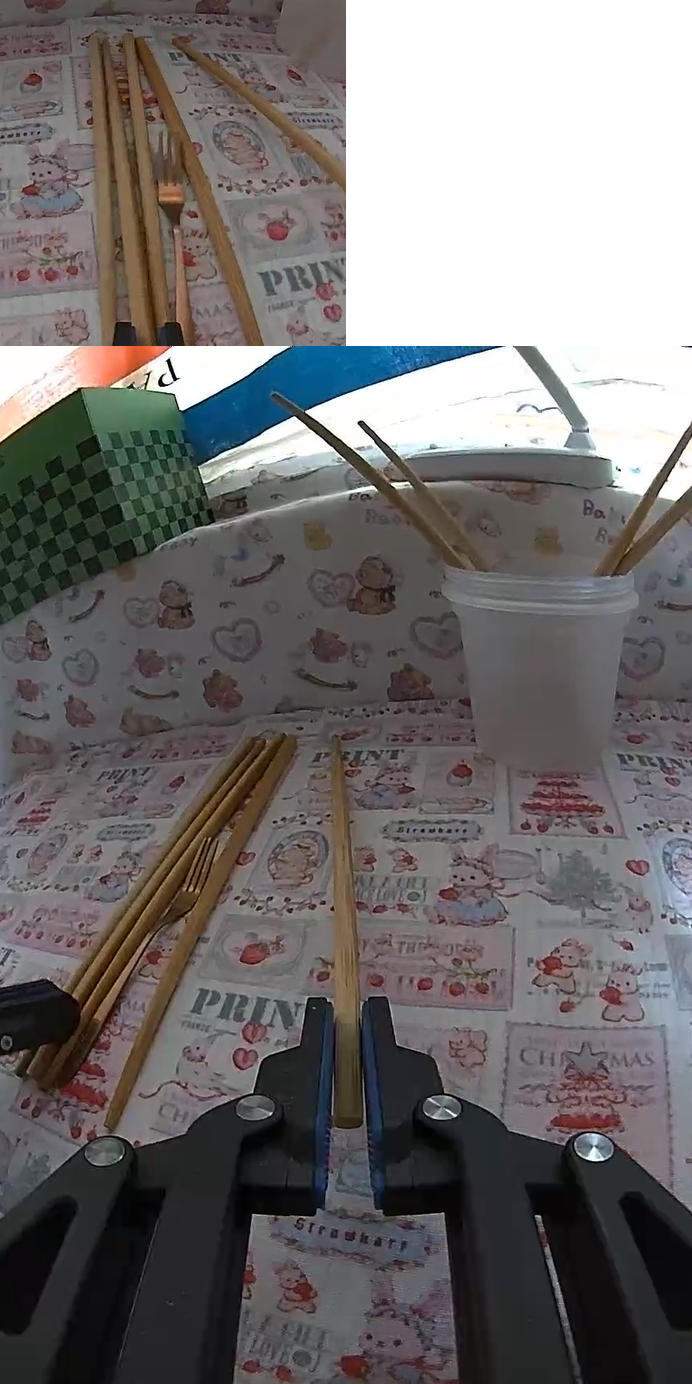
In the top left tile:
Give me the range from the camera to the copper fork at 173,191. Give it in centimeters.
~17.1 centimeters
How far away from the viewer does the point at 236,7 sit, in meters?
~0.303 meters
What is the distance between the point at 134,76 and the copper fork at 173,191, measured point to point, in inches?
~3.4 inches
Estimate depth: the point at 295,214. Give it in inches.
~7.0 inches
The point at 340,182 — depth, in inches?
~7.2 inches
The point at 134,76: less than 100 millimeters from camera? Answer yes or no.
no
